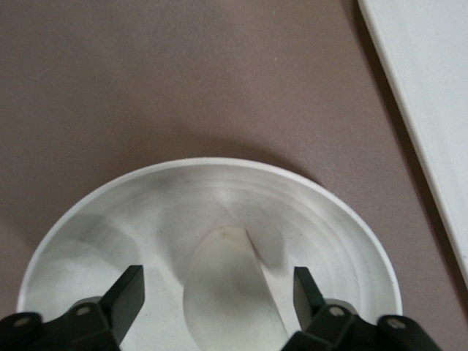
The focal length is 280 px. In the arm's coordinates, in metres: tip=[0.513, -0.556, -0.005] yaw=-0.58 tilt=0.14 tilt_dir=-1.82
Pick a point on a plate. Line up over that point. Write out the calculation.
Plate: at (183, 190)
Going straight down, the gripper lands at: (218, 285)
Offset right in the picture ≈ -0.016 m
Offset up in the picture ≈ 0.059 m
Picture right, in the arm's axes = (cos(yaw), sin(yaw)) = (cos(-0.58), sin(-0.58)) = (0.836, -0.548)
Picture up, in the arm's axes = (-sin(yaw), cos(yaw)) = (0.548, 0.836)
Move = offset right × picture right + offset up × picture up = -0.016 × (0.836, -0.548) + 0.059 × (0.548, 0.836) = (0.019, 0.058) m
New position = tip + move = (0.513, -0.556) + (0.019, 0.058) = (0.532, -0.498) m
Length of the move = √(0.019² + 0.058²) = 0.061 m
Already lined up (within 0.02 m)? 0.061 ≥ 0.02, so no
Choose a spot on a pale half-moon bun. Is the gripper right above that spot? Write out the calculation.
Pale half-moon bun: at (227, 293)
Going straight down, the gripper lands at: (218, 285)
Offset right in the picture ≈ 0.005 m
Offset up in the picture ≈ 0.016 m, ignoring height (the point only appears below the landing spot because of the viewpoint)
Picture right, in the arm's axes = (cos(yaw), sin(yaw)) = (cos(-0.58), sin(-0.58)) = (0.836, -0.548)
Picture up, in the arm's axes = (-sin(yaw), cos(yaw)) = (0.548, 0.836)
Move = offset right × picture right + offset up × picture up = 0.005 × (0.836, -0.548) + 0.016 × (0.548, 0.836) = (0.013, 0.011) m
New position = tip + move = (0.513, -0.556) + (0.013, 0.011) = (0.526, -0.545) m
Length of the move = √(0.013² + 0.011²) = 0.017 m
Lined up (within 0.02 m)? 0.017 < 0.02, so yes
